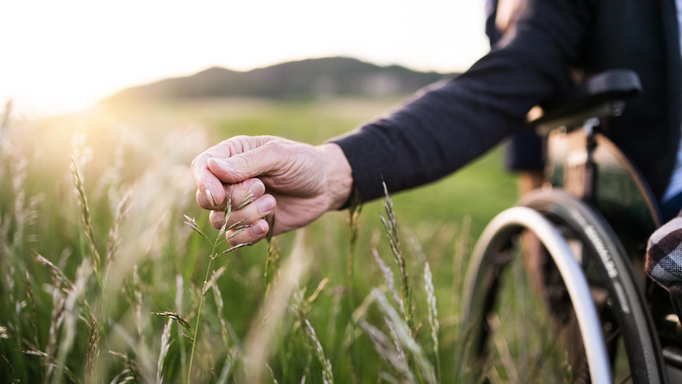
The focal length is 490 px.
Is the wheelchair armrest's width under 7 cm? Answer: yes
